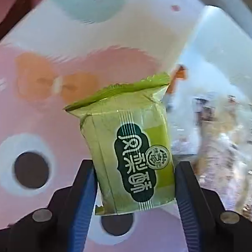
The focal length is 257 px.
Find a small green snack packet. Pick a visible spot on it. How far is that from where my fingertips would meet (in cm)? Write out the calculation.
Where the fingertips would meet: pixel (131, 171), depth: about 13.1 cm
Small green snack packet: pixel (130, 151), depth: about 10.9 cm
Forward = object depth - fingertip depth = 10.9 - 13.1 = -2.2 cm
Right of the fingertips: about -0.1 cm
Down from the fingertips: about -1.5 cm
Distance = sqrt(forward^2 + right^2 + down^2) = sqrt((-2.2)^2 + (-0.1)^2 + (-1.5)^2) = 2.7 cm
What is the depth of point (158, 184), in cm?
11.0
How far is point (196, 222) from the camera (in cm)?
7.7
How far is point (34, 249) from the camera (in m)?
0.061
